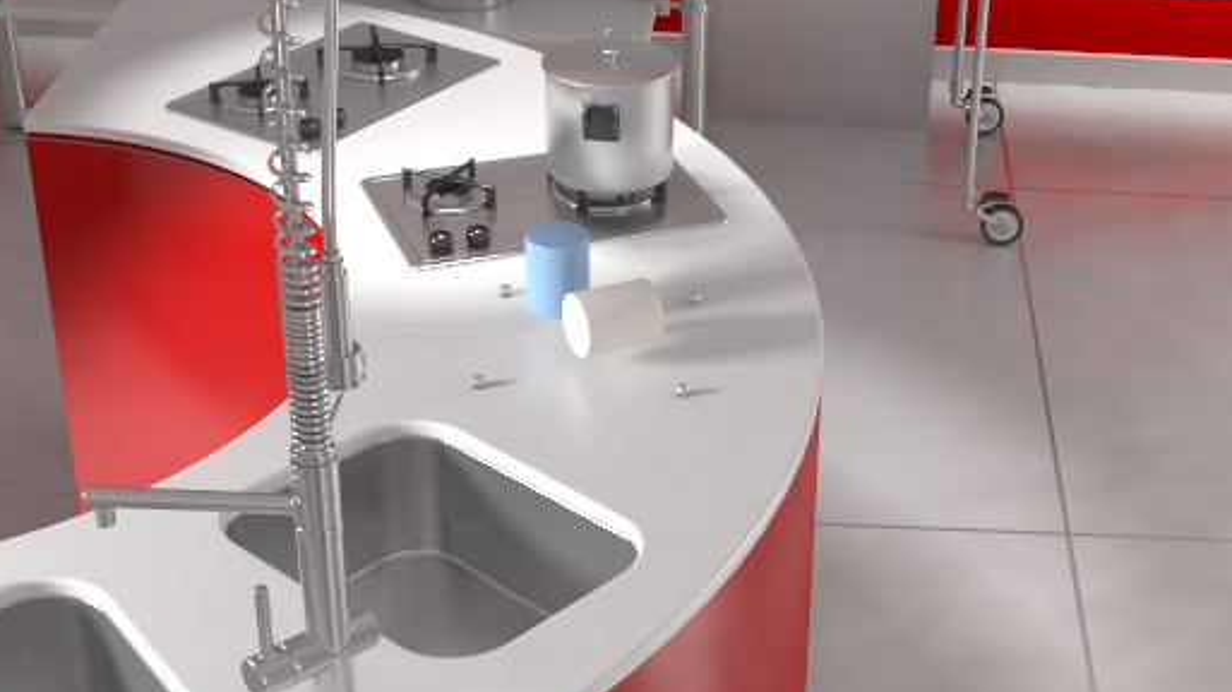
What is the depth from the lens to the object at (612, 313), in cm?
262.5
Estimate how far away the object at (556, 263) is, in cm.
270.9
